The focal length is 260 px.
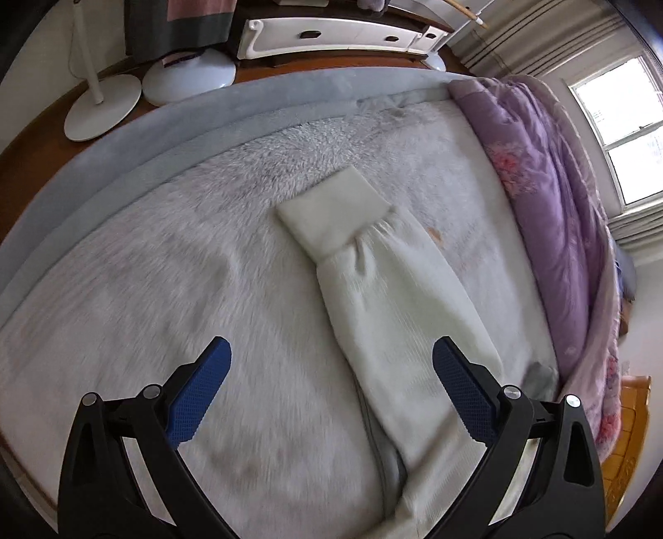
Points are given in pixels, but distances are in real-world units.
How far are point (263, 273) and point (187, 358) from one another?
0.305 feet

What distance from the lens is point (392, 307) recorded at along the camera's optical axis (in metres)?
0.237

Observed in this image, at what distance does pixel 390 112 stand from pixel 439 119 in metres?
0.125

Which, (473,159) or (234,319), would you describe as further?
(473,159)

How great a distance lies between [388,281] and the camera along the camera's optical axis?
0.239 meters

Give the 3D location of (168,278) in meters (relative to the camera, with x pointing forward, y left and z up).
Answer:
(0.166, 0.125, -0.009)

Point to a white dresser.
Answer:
[331,37]

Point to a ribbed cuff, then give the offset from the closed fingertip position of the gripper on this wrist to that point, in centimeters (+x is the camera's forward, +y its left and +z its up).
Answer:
(331, 216), offset (10.1, -0.1, 8.2)

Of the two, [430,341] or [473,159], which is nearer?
[430,341]

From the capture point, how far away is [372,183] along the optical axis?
261 millimetres

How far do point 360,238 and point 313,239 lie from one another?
4.7cm

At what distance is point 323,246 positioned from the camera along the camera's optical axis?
0.733 feet

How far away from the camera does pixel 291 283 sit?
20.8cm

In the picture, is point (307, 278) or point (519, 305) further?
point (519, 305)

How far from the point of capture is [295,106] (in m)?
0.236

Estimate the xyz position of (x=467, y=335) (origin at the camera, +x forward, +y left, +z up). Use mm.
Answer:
(261, -161, -80)

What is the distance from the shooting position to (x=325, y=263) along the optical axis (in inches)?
8.74

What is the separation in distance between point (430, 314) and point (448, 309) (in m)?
0.024

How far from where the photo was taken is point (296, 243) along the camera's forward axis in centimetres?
21.5
